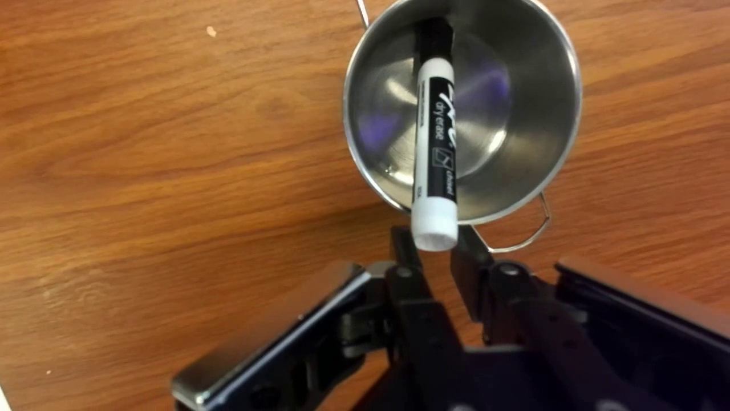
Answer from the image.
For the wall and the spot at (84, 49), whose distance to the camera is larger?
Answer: Not in the image
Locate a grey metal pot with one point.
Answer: (550, 74)
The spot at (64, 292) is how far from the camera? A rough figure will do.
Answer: 0.26 m
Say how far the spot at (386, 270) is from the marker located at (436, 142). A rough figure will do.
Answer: 0.06 m
